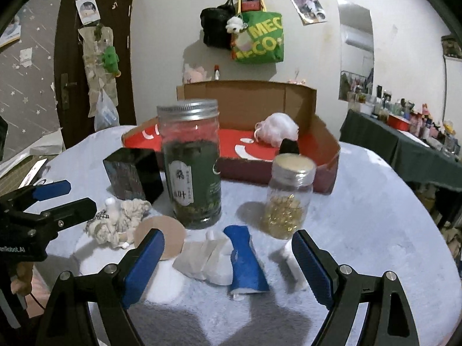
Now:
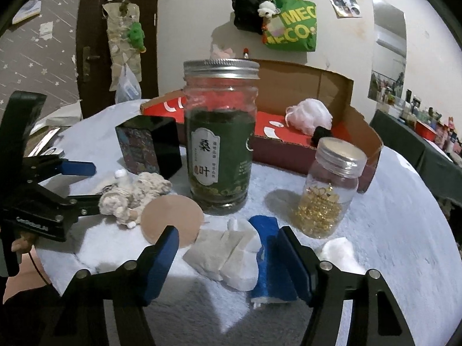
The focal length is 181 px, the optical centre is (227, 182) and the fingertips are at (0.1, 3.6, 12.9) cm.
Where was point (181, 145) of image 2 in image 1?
[161, 171]
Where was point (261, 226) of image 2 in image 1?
[234, 234]
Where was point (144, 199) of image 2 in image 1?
[131, 222]
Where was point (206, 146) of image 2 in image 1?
[181, 174]
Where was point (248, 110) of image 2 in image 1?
[212, 142]
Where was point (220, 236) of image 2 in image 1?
[200, 245]
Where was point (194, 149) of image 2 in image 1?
[171, 177]
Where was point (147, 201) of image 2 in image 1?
[135, 223]
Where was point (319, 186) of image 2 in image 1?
[282, 195]
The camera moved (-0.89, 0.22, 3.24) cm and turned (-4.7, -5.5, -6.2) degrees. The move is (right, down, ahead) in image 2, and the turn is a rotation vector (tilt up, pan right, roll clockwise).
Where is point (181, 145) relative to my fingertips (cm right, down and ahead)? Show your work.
Match in image 1: (161, 171)
Lens distortion: small
With the camera's turn undone = (161, 171) rotated by (4.7, 5.5, 6.2) degrees = (182, 151)
Shift in y = 151 − 145 = 6 px, too small to triangulate
Depth ≈ 26.3 cm
Right of the camera ≈ -6.8 cm
Down from the camera ≈ -5.6 cm
From the fingertips = (right, down, depth) − fingertips = (-6.8, -5.6, 26.3) − (0.1, 3.6, 12.9) = (-6.9, -9.2, 13.4) cm
Between the fingers? no
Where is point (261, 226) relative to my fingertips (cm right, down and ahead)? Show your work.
Match in image 1: (234, 234)
Lens distortion: too large to triangulate
Depth ≈ 13.4 cm
Right of the camera ≈ 2.7 cm
Down from the camera ≈ 3.4 cm
From the fingertips = (right, down, depth) − fingertips = (2.7, 3.4, 13.4) − (0.1, 3.6, 12.9) = (2.6, -0.2, 0.5) cm
Between the fingers? maybe
